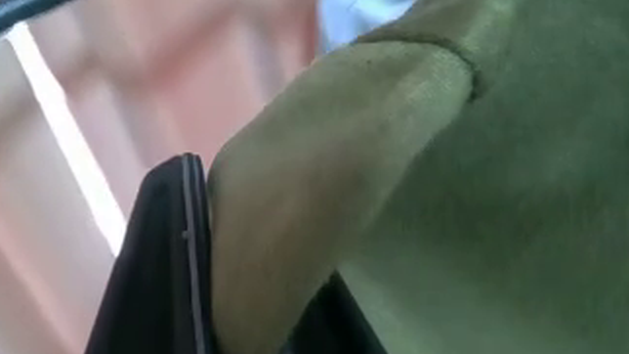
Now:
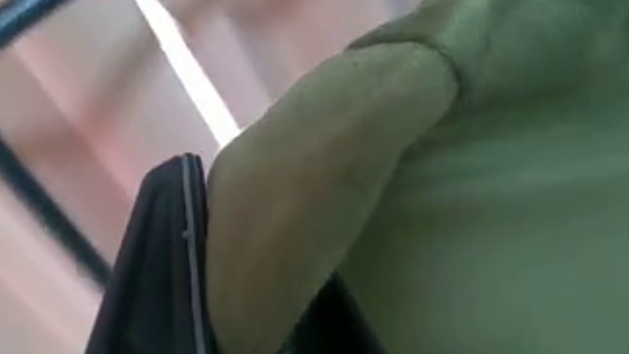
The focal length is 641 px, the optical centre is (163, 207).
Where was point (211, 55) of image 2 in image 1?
[93, 117]
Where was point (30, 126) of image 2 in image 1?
out of view
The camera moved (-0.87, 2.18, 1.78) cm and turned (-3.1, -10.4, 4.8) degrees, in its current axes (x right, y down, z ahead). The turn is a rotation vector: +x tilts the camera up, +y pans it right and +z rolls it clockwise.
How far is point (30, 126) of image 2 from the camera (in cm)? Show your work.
Match in image 1: out of view, so can't triangulate
Depth by eye ≈ 56.7 cm
